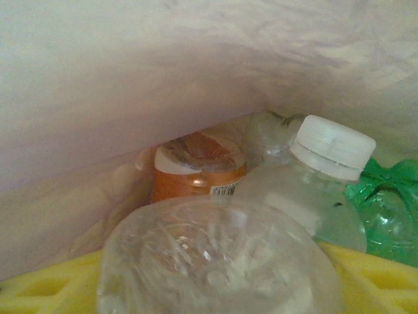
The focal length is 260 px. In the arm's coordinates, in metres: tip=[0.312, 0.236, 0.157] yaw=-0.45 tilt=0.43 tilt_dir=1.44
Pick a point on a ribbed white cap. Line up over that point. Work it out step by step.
Ribbed white cap: at (330, 150)
Spot straight below the gripper: (215, 257)
Error right in the image ≈ 0.042 m
Error up in the image ≈ 0.038 m
Image right, in the arm's axes = (cos(yaw), sin(yaw)) = (cos(-0.45), sin(-0.45)) = (0.900, -0.435)
Image up, in the arm's axes = (-sin(yaw), cos(yaw)) = (0.435, 0.900)
Move = error right × image right + error up × image up = 0.042 × (0.900, -0.435) + 0.038 × (0.435, 0.900) = (0.054, 0.016) m
Target = tip + move = (0.312, 0.236) + (0.054, 0.016) = (0.366, 0.252) m
Distance to move = √(0.054² + 0.016²) = 0.056 m
Lined up before the move (within 0.02 m)? 0.056 ≥ 0.02, so no
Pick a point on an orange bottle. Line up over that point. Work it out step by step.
Orange bottle: at (196, 176)
Spot straight below the gripper: (215, 257)
Error right in the image ≈ -0.015 m
Error up in the image ≈ 0.025 m
Image right, in the arm's axes = (cos(yaw), sin(yaw)) = (cos(-0.45), sin(-0.45)) = (0.900, -0.435)
Image up, in the arm's axes = (-sin(yaw), cos(yaw)) = (0.435, 0.900)
Move = error right × image right + error up × image up = -0.015 × (0.900, -0.435) + 0.025 × (0.435, 0.900) = (-0.003, 0.029) m
Target = tip + move = (0.312, 0.236) + (-0.003, 0.029) = (0.309, 0.265) m
Distance to move = √((-0.003)² + 0.029²) = 0.029 m
Lined up before the move (within 0.02 m)? 0.029 ≥ 0.02, so no
